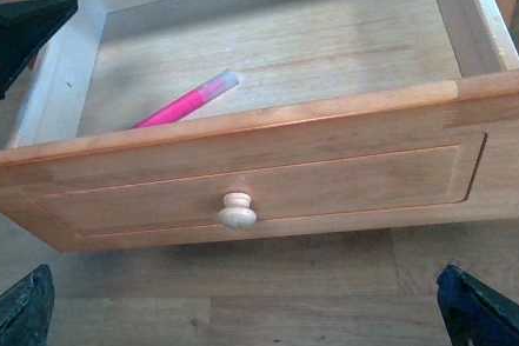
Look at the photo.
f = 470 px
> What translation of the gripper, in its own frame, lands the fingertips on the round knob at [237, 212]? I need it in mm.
16 mm to the right, 102 mm down and 171 mm forward
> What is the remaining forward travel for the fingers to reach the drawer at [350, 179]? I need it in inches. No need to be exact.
7 in
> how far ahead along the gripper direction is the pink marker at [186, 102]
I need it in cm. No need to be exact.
31 cm
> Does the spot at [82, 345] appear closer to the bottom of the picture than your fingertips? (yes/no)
yes
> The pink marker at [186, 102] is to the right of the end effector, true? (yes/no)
no
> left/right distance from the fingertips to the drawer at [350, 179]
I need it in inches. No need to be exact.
3 in to the right
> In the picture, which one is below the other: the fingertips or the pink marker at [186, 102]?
the fingertips
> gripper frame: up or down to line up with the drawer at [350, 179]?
down
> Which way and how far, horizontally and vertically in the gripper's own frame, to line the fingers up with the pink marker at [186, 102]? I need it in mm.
19 mm to the left and 85 mm down
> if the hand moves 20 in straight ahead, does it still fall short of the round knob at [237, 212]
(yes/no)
no
